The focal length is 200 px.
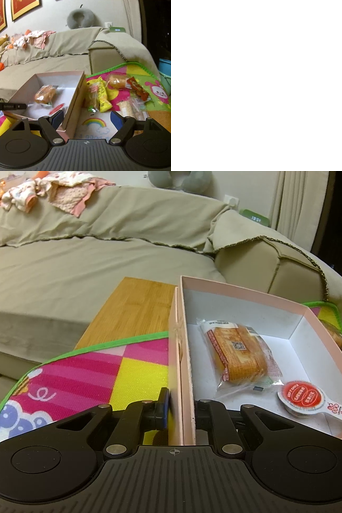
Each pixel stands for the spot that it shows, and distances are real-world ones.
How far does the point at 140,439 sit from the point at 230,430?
0.115ft

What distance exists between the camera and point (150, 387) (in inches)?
6.78

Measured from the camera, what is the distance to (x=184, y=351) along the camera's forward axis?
0.12 m

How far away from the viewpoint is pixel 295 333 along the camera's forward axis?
23.4cm

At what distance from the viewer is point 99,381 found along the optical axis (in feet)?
0.54

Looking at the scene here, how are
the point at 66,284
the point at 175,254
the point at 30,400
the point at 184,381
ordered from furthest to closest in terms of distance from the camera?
the point at 175,254
the point at 66,284
the point at 30,400
the point at 184,381

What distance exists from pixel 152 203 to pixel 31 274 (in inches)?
22.91

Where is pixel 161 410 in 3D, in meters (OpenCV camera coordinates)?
(-0.005, 0.035, 0.095)

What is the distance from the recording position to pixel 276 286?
0.33m

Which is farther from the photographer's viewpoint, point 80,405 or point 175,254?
point 175,254

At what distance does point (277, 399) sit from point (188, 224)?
815mm

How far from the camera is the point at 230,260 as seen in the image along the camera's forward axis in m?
0.57

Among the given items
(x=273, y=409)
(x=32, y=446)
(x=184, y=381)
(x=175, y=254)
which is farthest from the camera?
(x=175, y=254)

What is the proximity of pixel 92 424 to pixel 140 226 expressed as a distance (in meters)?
0.89

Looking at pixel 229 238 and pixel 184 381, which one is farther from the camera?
pixel 229 238

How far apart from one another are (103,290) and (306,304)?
1.495 feet

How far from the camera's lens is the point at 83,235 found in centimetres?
77.1

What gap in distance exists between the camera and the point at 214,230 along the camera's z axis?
27.95 inches

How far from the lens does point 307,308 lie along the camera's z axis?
21.5cm

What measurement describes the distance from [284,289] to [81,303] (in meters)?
0.43

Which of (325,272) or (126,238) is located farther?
(126,238)

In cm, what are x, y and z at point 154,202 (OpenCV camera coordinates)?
(-7.4, -61.2, 70.5)

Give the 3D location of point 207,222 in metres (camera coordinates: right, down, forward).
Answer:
(0.157, -0.528, 0.742)
